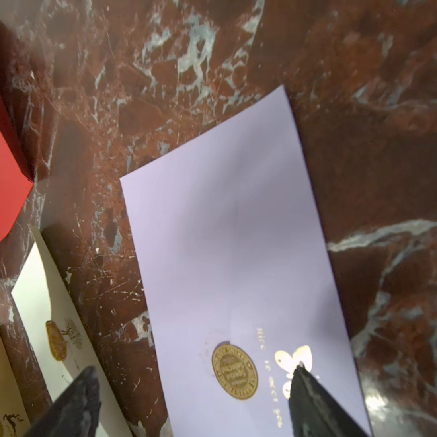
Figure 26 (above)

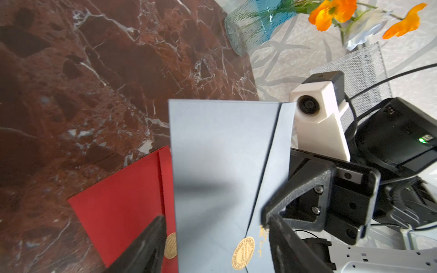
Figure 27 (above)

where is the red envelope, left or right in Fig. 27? left
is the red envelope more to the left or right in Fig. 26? left
